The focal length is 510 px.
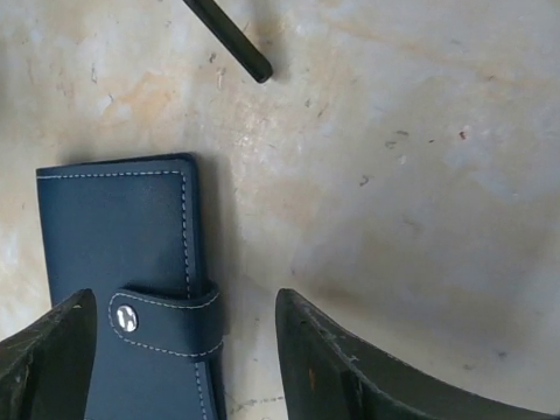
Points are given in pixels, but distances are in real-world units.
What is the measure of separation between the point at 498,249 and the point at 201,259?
0.275ft

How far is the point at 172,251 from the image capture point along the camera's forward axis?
0.160 meters

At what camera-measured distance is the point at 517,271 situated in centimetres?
12.9

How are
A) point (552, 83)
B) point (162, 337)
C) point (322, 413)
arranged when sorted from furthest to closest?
point (162, 337), point (552, 83), point (322, 413)

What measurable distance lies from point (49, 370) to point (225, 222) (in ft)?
0.276

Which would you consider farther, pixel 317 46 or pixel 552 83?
pixel 317 46

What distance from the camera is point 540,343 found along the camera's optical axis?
0.423 feet

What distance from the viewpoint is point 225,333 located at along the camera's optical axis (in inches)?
6.81

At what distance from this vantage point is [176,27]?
0.530ft

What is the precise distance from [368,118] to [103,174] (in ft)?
0.290

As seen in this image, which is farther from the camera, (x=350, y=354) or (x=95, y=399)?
(x=95, y=399)

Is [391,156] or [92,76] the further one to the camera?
[92,76]

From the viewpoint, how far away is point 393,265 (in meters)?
0.142

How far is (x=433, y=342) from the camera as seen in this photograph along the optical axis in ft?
0.461

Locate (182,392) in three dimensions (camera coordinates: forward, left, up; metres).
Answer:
(0.170, 0.034, -0.064)

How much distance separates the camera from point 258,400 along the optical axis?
171mm

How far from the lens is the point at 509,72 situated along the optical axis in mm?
123

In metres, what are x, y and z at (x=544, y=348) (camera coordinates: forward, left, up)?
(0.129, -0.062, -0.033)

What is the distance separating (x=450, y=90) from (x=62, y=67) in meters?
0.142

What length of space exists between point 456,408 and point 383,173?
7.9cm

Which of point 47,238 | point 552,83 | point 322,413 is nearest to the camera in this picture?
point 322,413

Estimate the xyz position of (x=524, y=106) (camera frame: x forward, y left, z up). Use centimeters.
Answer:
(12.3, -5.4, 2.3)

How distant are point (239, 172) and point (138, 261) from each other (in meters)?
0.046
